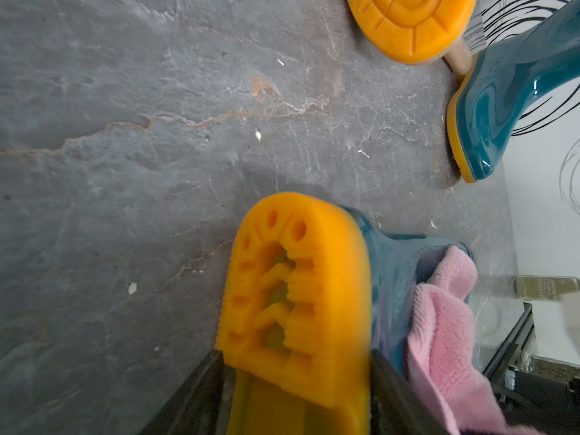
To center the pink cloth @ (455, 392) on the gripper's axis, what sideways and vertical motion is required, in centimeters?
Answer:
right 10.1 cm and down 7.1 cm
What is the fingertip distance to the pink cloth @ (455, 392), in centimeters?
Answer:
about 12.6 cm
